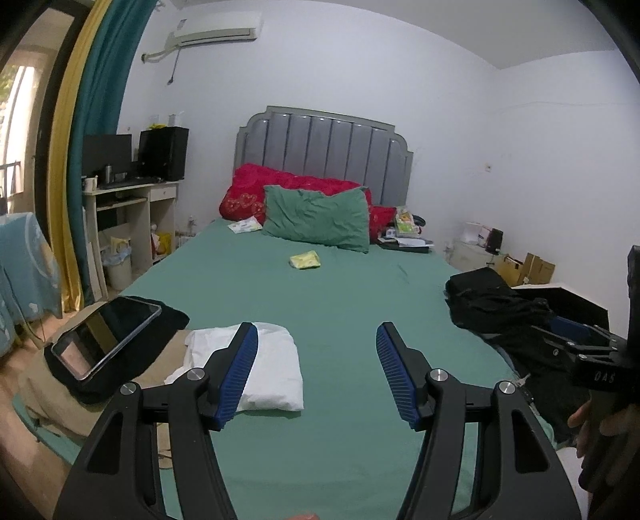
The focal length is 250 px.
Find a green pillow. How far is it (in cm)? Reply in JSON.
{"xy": [301, 215], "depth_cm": 136.3}
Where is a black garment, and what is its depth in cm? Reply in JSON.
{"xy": [145, 347], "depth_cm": 34.1}
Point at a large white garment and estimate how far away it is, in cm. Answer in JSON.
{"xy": [274, 383], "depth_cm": 38.2}
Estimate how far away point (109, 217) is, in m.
1.305
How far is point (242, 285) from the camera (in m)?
0.781
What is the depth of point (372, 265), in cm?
113.1
